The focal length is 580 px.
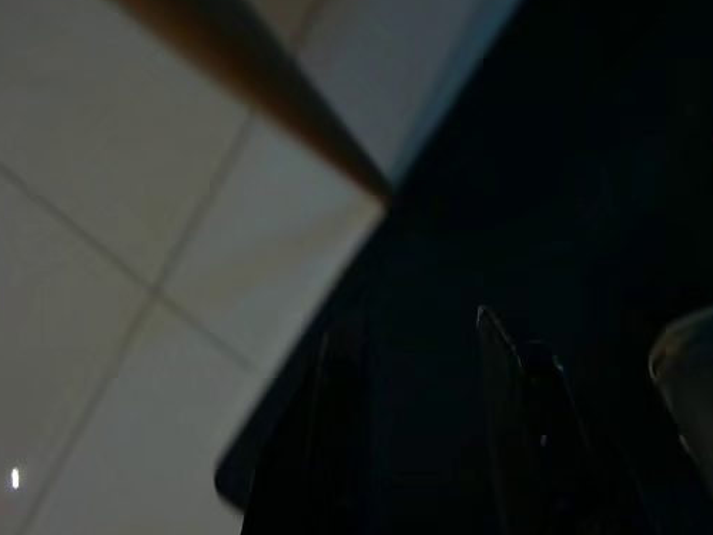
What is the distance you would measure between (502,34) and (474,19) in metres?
0.039

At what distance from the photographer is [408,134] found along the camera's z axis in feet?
2.153

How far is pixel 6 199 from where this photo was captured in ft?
2.838

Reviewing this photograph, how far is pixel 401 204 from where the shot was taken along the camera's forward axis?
0.656 metres

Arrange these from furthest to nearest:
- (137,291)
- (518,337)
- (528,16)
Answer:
1. (137,291)
2. (528,16)
3. (518,337)

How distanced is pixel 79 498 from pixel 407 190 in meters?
0.666

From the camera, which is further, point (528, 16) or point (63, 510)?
point (63, 510)

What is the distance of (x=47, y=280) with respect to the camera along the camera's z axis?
85.5cm

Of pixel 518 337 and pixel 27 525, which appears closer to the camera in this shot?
pixel 518 337

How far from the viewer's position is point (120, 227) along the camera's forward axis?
0.808 metres

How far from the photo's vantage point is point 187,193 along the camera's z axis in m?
0.767

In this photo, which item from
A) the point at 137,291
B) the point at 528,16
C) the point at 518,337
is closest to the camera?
the point at 518,337

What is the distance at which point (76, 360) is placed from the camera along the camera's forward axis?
0.857 metres

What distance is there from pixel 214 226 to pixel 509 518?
0.734 m

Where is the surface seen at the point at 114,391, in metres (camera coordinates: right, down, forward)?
(-0.341, 0.175, 0.847)

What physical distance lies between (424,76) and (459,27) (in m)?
0.064

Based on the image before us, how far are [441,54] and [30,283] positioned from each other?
0.658 metres

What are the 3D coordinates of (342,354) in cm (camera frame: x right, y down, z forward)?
(-0.2, 1.3, 8.7)

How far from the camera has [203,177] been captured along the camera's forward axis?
74.9 cm

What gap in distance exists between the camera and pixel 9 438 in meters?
0.902

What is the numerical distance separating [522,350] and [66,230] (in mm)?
868

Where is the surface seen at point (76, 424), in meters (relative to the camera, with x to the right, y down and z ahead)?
(-0.404, 0.226, 0.868)

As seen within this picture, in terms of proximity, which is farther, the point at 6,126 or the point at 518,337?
the point at 6,126
